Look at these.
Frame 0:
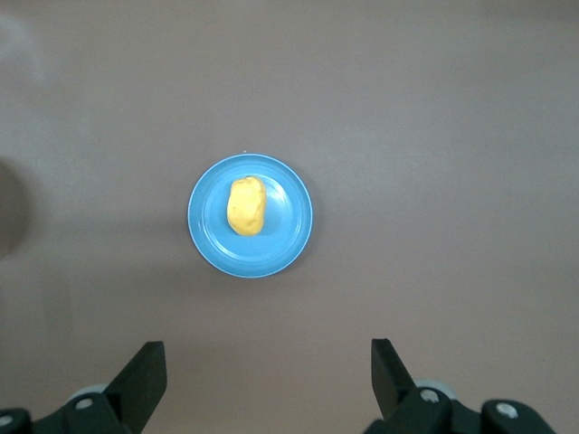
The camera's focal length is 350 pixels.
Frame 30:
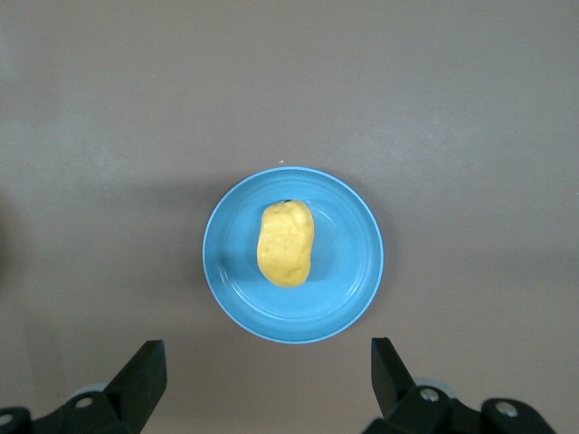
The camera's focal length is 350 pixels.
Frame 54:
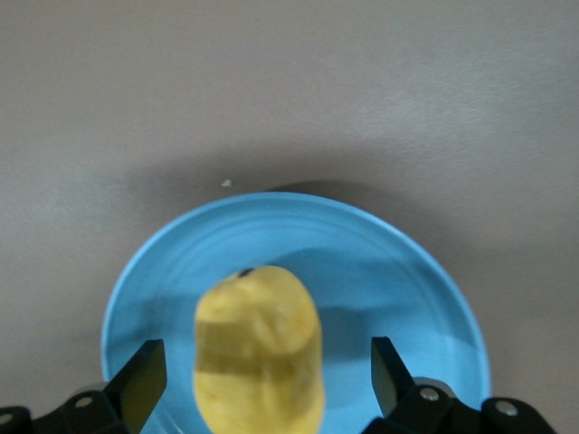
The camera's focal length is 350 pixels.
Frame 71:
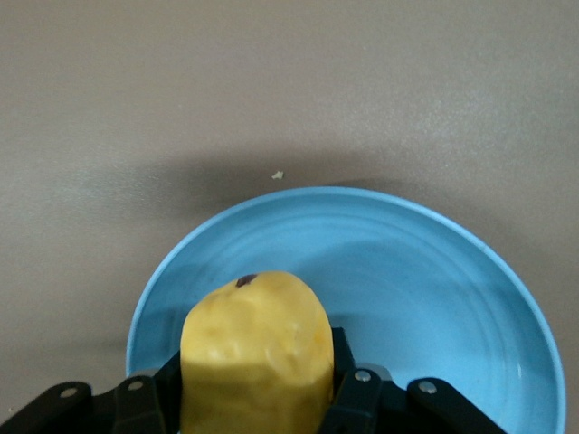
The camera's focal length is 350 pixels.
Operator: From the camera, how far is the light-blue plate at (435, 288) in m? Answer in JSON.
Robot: {"estimate_m": 0.160}
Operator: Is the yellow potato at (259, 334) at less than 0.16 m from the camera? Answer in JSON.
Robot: {"estimate": true}
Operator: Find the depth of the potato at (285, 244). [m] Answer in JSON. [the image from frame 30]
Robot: {"estimate_m": 0.347}
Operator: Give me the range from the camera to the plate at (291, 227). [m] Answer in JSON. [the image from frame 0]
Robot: {"estimate_m": 0.569}
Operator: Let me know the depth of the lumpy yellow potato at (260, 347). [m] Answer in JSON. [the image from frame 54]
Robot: {"estimate_m": 0.146}
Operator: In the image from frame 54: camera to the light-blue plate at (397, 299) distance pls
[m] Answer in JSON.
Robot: {"estimate_m": 0.175}
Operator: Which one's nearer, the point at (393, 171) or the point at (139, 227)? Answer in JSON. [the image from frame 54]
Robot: {"estimate": "point at (393, 171)"}
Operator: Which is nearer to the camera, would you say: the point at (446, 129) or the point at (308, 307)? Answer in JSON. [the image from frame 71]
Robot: {"estimate": "point at (308, 307)"}
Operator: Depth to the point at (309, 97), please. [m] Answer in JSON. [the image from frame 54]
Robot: {"estimate_m": 0.171}
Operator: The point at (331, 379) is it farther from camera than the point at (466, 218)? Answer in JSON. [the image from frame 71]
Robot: {"estimate": false}
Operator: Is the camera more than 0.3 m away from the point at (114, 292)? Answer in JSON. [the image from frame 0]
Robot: {"estimate": true}
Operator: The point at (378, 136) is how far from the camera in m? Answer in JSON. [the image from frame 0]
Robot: {"estimate_m": 0.566}
